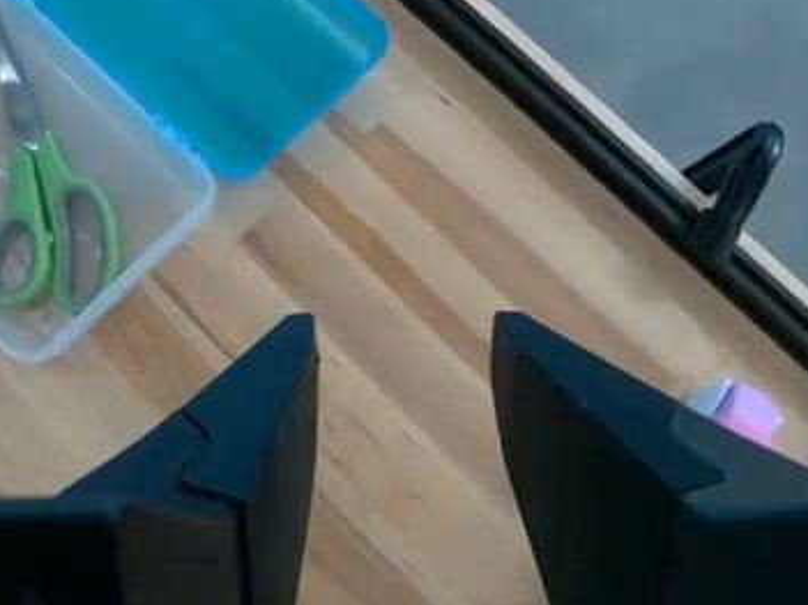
| range to the green-handled scissors from gripper tips | 13 inches |
